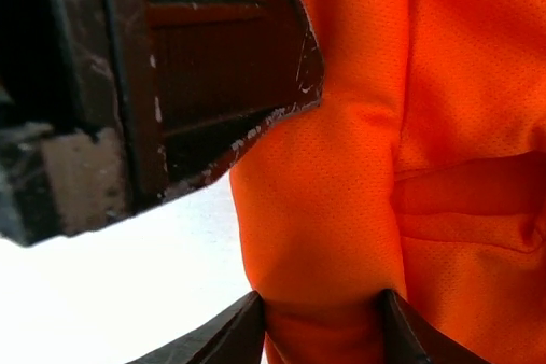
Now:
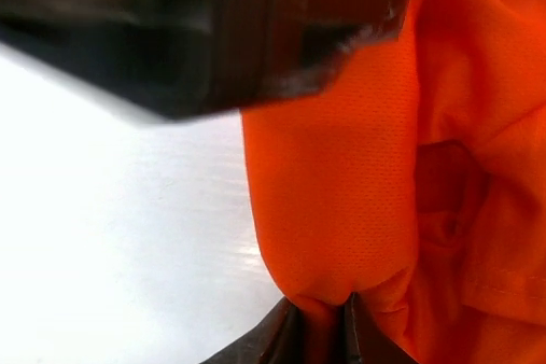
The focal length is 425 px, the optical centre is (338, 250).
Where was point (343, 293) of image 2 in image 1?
moved
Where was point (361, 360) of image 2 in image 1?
on the gripper
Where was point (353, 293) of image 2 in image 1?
moved
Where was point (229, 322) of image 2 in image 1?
hidden
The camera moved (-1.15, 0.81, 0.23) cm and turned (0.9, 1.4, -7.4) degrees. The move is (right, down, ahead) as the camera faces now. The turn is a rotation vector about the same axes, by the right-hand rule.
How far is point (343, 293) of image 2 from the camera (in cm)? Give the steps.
Match in image 1: it moved, so can't triangulate
Estimated depth ≈ 12.2 cm
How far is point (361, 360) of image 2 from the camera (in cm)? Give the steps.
Match in image 1: it moves with the camera, so can't triangulate
Estimated depth ≈ 8.7 cm
